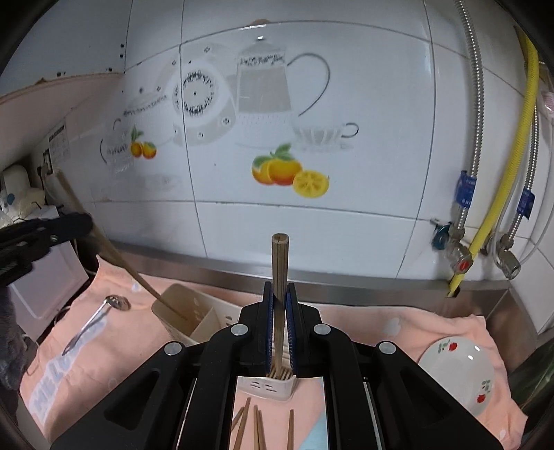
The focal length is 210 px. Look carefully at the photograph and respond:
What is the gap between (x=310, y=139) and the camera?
9.20 inches

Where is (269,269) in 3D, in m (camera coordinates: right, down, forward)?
(-0.011, 0.056, 0.345)

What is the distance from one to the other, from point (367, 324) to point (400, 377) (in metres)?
0.322

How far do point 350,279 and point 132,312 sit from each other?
45.3 centimetres

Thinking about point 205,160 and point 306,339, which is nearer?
point 306,339

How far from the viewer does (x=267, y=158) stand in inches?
10.16

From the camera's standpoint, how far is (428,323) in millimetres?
285

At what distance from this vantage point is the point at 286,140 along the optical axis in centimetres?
24.0

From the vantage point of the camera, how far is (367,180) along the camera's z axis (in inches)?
9.63

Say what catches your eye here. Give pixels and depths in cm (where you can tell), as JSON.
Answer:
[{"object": "pink cloth", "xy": [381, 325], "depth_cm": 32.2}, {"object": "yellow hose", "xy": [499, 194]}, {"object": "metal spoon", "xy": [119, 302], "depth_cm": 37.0}, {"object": "small flowered dish", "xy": [457, 370]}]

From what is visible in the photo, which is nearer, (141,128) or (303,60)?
(303,60)

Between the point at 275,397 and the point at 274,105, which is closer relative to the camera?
the point at 274,105

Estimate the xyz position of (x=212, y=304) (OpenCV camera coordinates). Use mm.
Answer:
(-85, 91, 263)

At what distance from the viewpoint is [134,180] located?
0.318 meters

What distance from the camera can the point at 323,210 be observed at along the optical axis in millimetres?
280

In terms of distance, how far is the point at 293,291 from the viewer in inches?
4.41

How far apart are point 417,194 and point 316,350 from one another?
0.256 metres

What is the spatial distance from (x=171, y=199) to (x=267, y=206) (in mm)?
168
